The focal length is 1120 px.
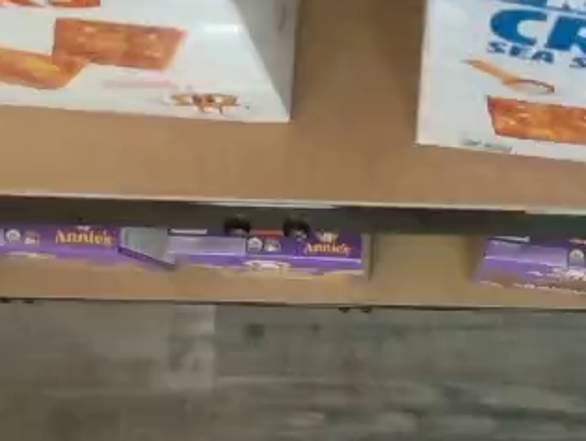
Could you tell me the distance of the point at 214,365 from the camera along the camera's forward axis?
1058 mm

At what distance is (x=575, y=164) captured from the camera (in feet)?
1.064

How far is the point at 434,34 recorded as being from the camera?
22.6cm

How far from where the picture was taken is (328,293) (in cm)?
99.0

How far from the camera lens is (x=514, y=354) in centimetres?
102.9

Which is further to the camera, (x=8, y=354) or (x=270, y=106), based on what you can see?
(x=8, y=354)

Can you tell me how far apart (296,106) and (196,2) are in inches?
4.46

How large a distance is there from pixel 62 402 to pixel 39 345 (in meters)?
0.058

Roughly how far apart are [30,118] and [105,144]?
23 mm

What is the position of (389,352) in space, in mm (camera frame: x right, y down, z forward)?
(90, 124, 1042)

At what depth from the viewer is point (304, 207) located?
13.62 inches

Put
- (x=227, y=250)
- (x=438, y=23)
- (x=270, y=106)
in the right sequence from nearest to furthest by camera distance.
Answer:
(x=438, y=23) < (x=270, y=106) < (x=227, y=250)

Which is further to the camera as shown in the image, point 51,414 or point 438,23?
point 51,414

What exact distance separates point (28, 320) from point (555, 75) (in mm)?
906

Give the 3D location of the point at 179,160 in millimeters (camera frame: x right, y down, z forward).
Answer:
(-33, -18, 339)

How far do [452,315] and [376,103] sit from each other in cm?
72.7

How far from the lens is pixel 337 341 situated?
1049mm

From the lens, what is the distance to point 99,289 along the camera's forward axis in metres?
1.015

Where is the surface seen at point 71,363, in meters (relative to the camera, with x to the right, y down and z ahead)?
(-0.206, 0.135, 1.072)

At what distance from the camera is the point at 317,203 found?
340 mm

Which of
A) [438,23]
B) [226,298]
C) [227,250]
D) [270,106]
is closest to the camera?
[438,23]

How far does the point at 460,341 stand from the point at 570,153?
73.8 centimetres

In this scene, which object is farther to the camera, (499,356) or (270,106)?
(499,356)
